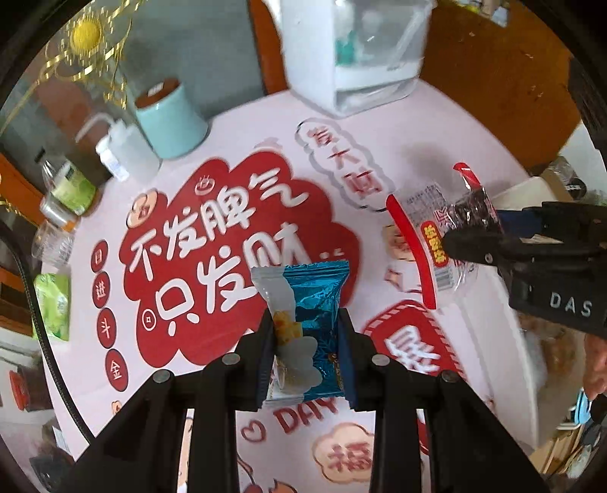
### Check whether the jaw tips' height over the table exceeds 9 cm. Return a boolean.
True

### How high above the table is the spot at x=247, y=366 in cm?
16.8 cm

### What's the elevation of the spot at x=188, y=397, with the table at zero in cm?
17.9 cm

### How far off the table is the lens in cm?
25.3 cm

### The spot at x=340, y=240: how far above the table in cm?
0.0 cm

